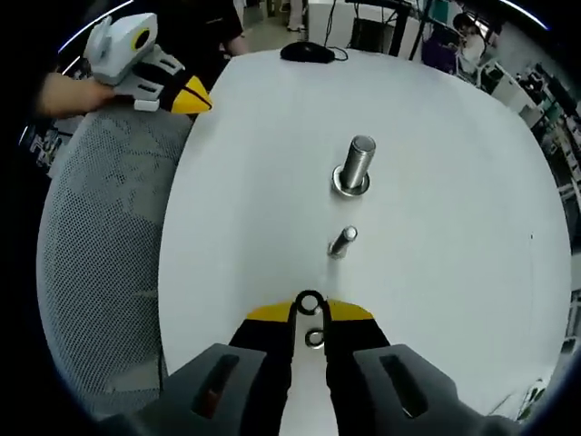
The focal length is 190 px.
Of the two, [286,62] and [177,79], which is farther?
[286,62]

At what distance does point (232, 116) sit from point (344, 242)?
0.238 meters

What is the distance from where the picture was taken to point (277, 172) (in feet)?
0.657

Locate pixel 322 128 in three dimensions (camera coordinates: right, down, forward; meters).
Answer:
(0.028, -0.110, 0.221)

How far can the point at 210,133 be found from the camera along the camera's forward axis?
0.753 feet

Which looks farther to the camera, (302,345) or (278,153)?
(278,153)

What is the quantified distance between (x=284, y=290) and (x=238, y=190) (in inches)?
4.41

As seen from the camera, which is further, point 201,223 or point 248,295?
point 201,223

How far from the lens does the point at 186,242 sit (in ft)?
0.578

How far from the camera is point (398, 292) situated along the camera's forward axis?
152 millimetres

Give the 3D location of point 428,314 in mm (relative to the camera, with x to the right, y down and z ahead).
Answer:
(127, 97, 140)

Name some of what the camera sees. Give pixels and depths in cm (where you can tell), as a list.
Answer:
- small black washer (310, 302): 15.0 cm
- grey mesh chair (100, 272)
- white table (454, 272): 15.2 cm
- thin upright bolt (342, 242): 12.2 cm
- black computer mouse (307, 54): 28.0 cm
- spare metal washer (315, 338): 14.2 cm

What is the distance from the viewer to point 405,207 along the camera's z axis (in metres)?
0.180

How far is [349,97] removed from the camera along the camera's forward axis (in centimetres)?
24.6

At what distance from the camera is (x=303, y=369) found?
0.131 metres

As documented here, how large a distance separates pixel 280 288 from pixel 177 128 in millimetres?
269

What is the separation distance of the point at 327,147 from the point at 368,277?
0.147 metres

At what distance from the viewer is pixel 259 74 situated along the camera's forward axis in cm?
28.6
